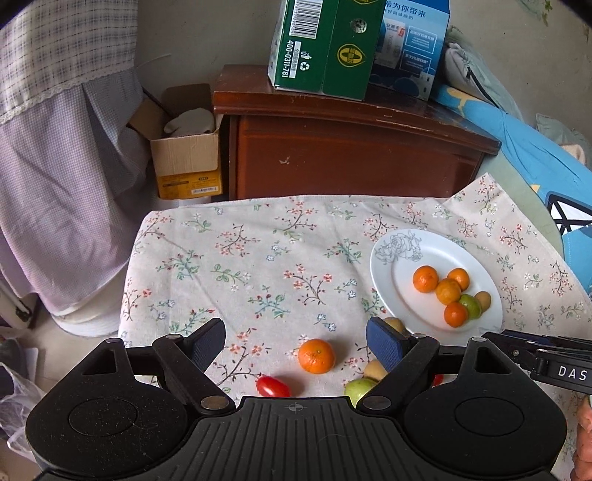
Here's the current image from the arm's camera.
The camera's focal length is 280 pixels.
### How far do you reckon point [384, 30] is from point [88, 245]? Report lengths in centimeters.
About 72.5 centimeters.

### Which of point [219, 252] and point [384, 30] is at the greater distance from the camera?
The more distant is point [384, 30].

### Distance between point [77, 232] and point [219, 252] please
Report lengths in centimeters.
roughly 30.0 centimeters

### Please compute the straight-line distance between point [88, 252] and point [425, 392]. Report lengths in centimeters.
Estimated: 54.4 centimeters.

